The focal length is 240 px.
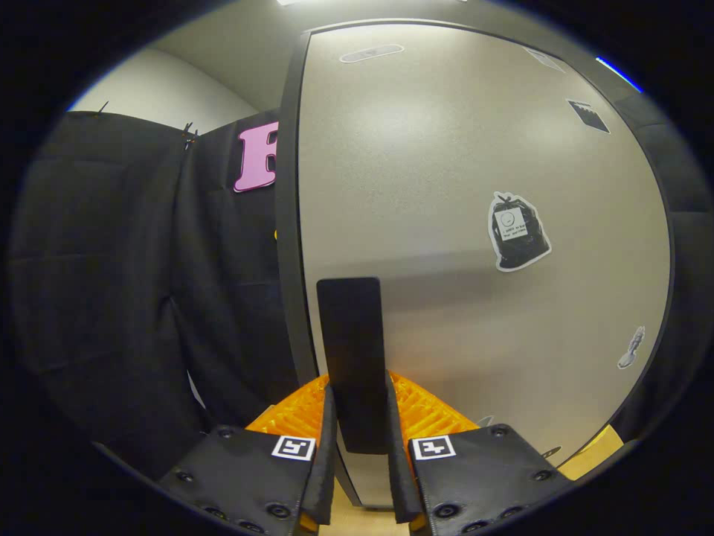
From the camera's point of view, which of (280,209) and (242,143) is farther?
(242,143)

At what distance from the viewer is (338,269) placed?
6.03 inches

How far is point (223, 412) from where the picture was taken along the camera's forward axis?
2.407ft

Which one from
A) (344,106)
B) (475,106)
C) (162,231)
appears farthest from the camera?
(162,231)

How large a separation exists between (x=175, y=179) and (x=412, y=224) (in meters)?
1.12

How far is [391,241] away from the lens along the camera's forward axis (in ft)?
0.48

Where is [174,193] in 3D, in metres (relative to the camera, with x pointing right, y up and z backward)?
(-0.799, 0.376, -0.764)

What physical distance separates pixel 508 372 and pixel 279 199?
0.22 metres

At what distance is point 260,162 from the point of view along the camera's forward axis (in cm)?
76.0

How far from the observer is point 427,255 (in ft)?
0.46

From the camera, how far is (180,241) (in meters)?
0.75

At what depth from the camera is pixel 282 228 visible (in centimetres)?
16.2

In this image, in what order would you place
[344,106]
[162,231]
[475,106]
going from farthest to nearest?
[162,231]
[344,106]
[475,106]

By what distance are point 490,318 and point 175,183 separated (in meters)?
1.18

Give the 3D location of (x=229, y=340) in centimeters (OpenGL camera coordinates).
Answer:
(-46.5, -29.5, -73.8)

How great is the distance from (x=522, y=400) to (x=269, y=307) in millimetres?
748

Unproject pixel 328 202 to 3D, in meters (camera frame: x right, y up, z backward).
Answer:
(-0.019, 0.050, -0.153)

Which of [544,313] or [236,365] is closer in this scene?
[544,313]

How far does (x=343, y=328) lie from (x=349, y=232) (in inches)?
2.76

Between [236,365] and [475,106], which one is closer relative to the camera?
[475,106]

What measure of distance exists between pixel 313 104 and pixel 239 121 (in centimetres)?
104.9

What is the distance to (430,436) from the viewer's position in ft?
0.21

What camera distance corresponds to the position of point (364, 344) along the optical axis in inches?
4.43
